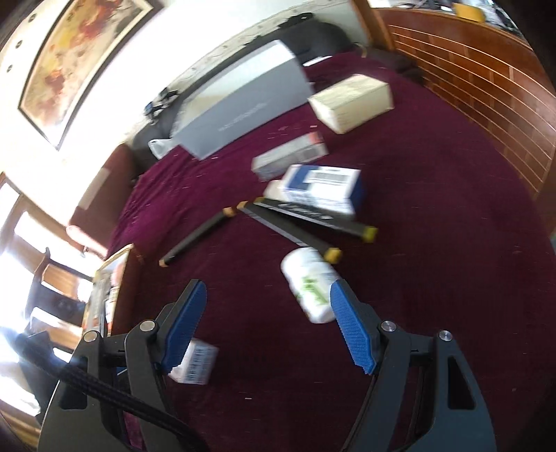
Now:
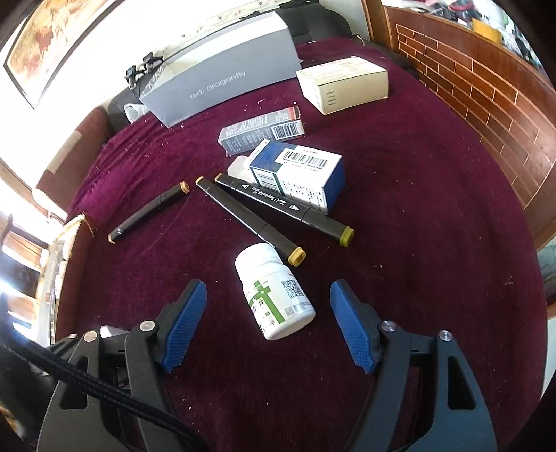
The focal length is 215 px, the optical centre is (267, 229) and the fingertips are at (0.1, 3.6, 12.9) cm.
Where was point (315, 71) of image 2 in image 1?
[325, 95]
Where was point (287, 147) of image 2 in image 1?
[312, 168]
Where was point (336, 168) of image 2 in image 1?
[356, 181]
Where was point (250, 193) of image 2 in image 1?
[286, 211]
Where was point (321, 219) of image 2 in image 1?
[349, 224]
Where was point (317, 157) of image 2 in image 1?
[338, 174]
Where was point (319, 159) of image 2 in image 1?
[341, 175]
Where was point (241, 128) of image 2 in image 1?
[271, 156]
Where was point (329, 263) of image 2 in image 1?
[361, 257]
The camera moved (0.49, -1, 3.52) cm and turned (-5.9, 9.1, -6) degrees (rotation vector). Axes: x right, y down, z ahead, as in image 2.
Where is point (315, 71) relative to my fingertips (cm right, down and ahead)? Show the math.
Match in image 1: (325, 95)
Lens distortion: too large to triangulate
Estimated depth ≈ 21.1 cm
Right of the camera ≈ 6.0 cm
Down from the camera ≈ -19.8 cm
Offset = (right, down, depth) - fingertips = (6.0, -19.8, 21.1) - (0.1, 3.6, 12.9) = (5.9, -23.4, 8.2) cm
Would closing now pinch that exact spot? no
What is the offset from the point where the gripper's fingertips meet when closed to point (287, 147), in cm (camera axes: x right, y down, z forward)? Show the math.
Match in image 1: (312, 168)
Lens distortion: small
Without the rotation = (312, 168) rotated by (5.9, -9.1, 6) degrees = (285, 148)
Shift in x = 285 - 287 = -2 px, too small to triangulate
Estimated depth ≈ 16.6 cm
Right of the camera ≈ 1.6 cm
Down from the camera ≈ -6.7 cm
Offset = (right, down, depth) - fingertips = (1.6, -6.7, 16.6) - (0.1, 3.6, 12.9) = (1.5, -10.3, 3.7) cm
Would closing now pinch that exact spot? no
